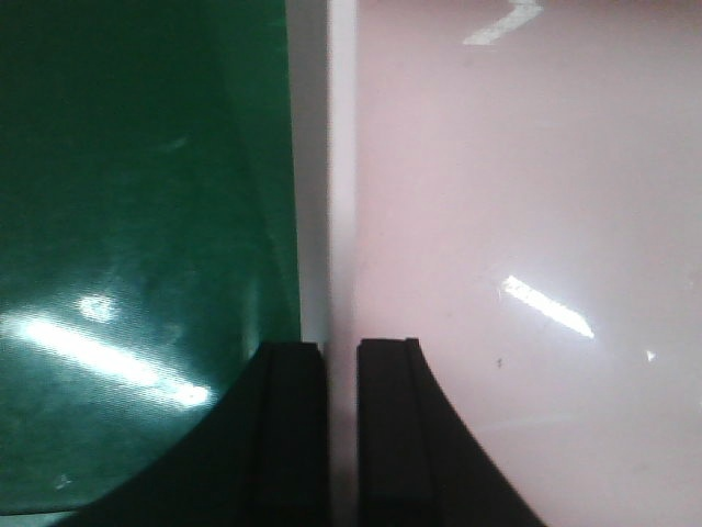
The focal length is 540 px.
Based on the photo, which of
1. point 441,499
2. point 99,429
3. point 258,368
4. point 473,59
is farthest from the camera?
point 99,429

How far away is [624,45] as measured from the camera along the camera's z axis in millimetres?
174

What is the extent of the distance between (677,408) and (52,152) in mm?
310

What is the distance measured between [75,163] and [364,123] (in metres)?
0.187

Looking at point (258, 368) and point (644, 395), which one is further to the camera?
point (644, 395)

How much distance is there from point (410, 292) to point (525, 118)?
6.6 centimetres

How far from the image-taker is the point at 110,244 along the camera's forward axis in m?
0.283

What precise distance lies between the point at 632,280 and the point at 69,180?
26.5cm

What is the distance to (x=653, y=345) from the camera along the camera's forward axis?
0.196 m

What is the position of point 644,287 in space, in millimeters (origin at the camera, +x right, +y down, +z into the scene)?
(106, 17, 190)

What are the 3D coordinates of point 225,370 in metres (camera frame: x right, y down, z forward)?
(-0.059, 0.068, 0.281)

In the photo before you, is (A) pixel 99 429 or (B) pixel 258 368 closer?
(B) pixel 258 368

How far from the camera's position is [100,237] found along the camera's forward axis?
283 mm

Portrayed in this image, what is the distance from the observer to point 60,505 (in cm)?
26.0

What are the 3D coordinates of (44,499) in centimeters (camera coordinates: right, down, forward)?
(-14.1, 12.4, 25.9)

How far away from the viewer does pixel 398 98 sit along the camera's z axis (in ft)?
0.551

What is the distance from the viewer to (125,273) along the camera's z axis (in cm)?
28.2

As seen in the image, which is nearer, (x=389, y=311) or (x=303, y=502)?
(x=303, y=502)

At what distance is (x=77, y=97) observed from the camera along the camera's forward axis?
290mm

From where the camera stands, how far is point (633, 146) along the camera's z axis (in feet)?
0.593

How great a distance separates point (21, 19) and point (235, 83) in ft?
0.371

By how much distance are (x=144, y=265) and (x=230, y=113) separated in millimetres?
95

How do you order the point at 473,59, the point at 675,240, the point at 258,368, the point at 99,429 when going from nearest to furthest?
the point at 258,368 → the point at 473,59 → the point at 675,240 → the point at 99,429
